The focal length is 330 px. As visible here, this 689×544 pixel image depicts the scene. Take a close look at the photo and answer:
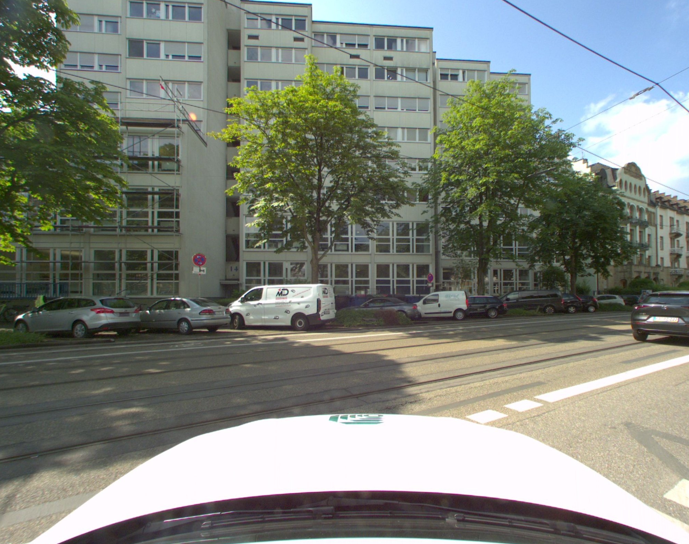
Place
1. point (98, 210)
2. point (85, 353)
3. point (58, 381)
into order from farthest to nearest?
point (98, 210)
point (85, 353)
point (58, 381)

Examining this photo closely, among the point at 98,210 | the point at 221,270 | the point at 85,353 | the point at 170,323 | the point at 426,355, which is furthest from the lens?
the point at 221,270

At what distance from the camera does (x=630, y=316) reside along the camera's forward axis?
30.6 ft

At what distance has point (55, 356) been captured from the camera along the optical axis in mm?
7852

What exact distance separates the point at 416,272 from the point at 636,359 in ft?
76.2

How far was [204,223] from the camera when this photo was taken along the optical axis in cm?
2363

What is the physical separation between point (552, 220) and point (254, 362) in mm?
30451

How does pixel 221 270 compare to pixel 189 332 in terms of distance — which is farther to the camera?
pixel 221 270

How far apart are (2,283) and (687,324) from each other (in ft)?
104

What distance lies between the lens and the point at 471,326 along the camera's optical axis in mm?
13308

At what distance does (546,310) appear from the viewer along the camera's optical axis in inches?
942

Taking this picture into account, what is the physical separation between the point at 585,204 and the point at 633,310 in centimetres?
2273

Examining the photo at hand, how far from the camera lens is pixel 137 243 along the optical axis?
20159 mm

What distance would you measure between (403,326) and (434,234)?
17.0 m

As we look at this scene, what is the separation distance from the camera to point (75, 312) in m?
11.4

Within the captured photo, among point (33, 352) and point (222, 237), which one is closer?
point (33, 352)

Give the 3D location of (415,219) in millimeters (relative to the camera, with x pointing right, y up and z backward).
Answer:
(6332, 4651, -30036)

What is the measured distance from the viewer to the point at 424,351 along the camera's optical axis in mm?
7776

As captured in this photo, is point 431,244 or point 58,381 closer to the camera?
point 58,381

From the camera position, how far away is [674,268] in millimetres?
54836

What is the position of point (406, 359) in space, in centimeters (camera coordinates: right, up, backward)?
(130, -181, -690)

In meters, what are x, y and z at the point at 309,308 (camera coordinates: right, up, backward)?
(-1.44, -1.50, -13.52)

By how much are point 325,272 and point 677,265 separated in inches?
2483
